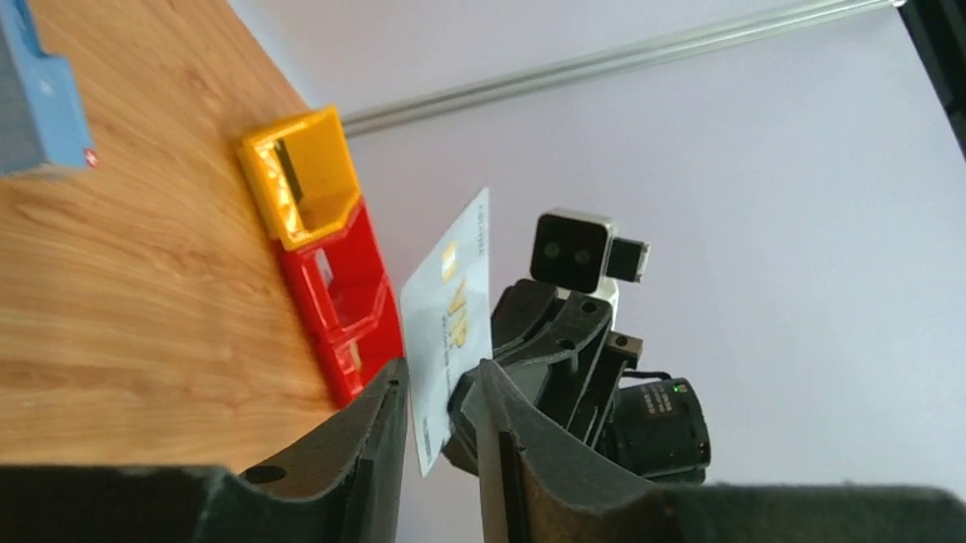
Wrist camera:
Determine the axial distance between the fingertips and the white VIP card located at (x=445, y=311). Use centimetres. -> 1.8 centimetres
